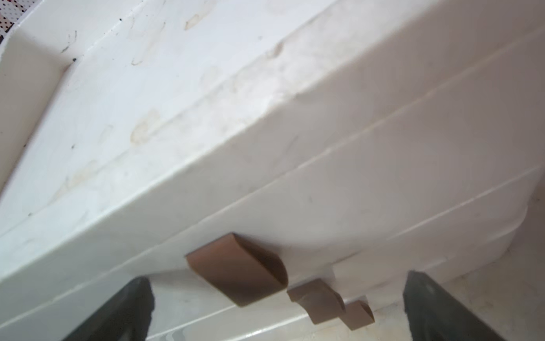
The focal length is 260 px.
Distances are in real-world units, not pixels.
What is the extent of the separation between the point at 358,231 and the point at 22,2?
2.353 feet

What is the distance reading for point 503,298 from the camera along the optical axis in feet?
0.681

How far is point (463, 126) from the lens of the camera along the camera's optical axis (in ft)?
0.227

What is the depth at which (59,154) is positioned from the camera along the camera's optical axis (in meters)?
0.134

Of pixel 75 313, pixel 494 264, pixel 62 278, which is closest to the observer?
pixel 62 278

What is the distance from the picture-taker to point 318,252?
0.112 m

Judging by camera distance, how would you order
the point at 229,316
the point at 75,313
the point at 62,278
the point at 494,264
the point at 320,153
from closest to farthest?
1. the point at 320,153
2. the point at 62,278
3. the point at 75,313
4. the point at 229,316
5. the point at 494,264

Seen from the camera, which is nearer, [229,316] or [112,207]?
[112,207]

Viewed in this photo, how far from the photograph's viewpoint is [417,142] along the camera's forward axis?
2.77 inches

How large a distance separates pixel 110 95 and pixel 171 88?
0.053 meters

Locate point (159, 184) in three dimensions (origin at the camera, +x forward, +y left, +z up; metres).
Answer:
(0.065, 0.028, -0.003)

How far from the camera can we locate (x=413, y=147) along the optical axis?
0.235 ft

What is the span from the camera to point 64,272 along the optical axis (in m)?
0.087

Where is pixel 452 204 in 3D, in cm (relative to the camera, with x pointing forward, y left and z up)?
(10.7, -7.3, -1.2)

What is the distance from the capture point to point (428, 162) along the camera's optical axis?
0.261 ft

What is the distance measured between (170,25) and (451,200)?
5.90 inches

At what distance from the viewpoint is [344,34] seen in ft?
0.169

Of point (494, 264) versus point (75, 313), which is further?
point (494, 264)

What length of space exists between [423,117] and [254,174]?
4.3cm

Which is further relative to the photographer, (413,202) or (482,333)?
(413,202)

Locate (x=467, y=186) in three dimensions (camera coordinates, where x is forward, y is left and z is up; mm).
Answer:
(99, -73, -5)

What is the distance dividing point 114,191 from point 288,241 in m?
0.059

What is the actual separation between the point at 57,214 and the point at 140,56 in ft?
0.287
